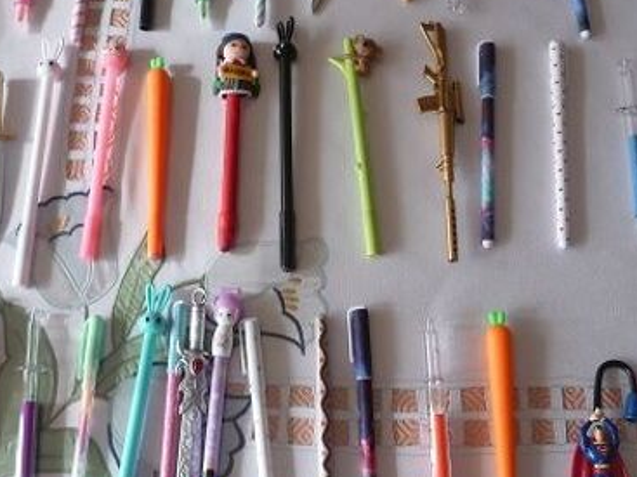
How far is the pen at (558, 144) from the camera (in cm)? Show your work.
Edges: (555, 40), (561, 250)
Physical span across the line of sight ≈ 14.0 cm
Span in the image = √((561 − 555)² + (250 − 40)²) = 210 px
Focal length ≈ 900 px
Distance = focal length × physical span / span in the image = 900 × 14.0 / 210 = 60.0 cm
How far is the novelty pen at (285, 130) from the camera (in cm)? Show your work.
Edges: (285, 20), (285, 273)
Physical span across the line of sight ≈ 16.7 cm
Span in the image = 273 − 20 = 253 px
Distance = focal length × physical span / span in the image = 900 × 16.7 / 253 = 59.4 cm
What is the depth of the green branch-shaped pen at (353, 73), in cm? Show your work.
Edges: (367, 38), (365, 254)
Physical span across the line of sight ≈ 15.7 cm
Span in the image = √((367 − 365)² + (254 − 38)²) = 216 px
Distance = focal length × physical span / span in the image = 900 × 15.7 / 216 = 65.4 cm
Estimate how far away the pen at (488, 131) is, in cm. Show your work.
Edges: (486, 41), (486, 248)
Physical span across the line of sight ≈ 14.9 cm
Span in the image = 248 − 41 = 207 px
Distance = focal length × physical span / span in the image = 900 × 14.9 / 207 = 64.8 cm
